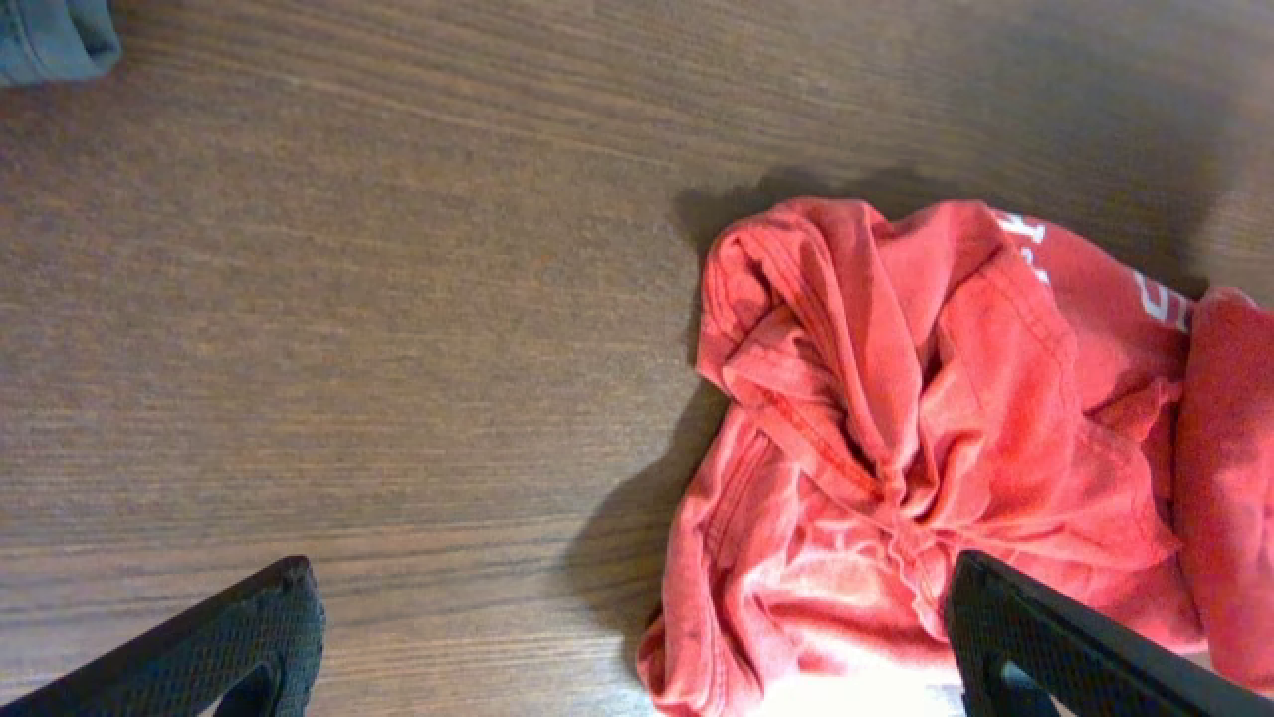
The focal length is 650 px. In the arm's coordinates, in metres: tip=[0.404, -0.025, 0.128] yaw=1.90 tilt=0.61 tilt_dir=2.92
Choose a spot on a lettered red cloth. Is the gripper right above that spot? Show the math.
Lettered red cloth: pixel (998, 401)
Spot straight below the gripper: (496, 476)
Gap right in the picture ≈ 0.214 m
Gap up in the picture ≈ 0.027 m
Picture right, in the arm's axes = (cos(yaw), sin(yaw)) = (cos(1.90), sin(1.90)) = (-0.323, 0.946)
Picture up, in the arm's axes = (-sin(yaw), cos(yaw)) = (-0.946, -0.323)
Move = gap right × picture right + gap up × picture up = 0.214 × (-0.323, 0.946) + 0.027 × (-0.946, -0.323) = (-0.095, 0.194) m
Goal = tip + move = (0.404, -0.025) + (-0.095, 0.194) = (0.309, 0.169) m
Length of the move = √((-0.095)² + 0.194²) = 0.216 m
Lined up (within 0.02 m)? 0.216 ≥ 0.02, so no
